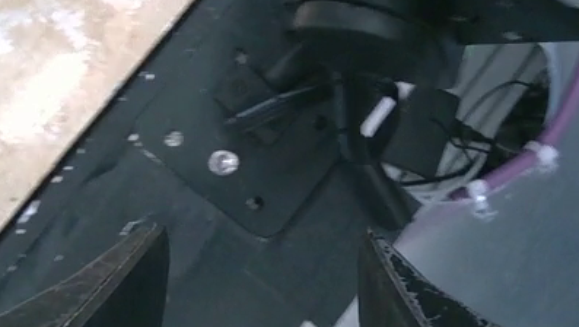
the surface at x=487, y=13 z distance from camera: 12.6 cm
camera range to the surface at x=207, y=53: 24.2 cm
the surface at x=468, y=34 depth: 13.9 cm
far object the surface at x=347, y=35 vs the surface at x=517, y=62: the surface at x=517, y=62
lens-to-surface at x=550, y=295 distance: 28.1 cm
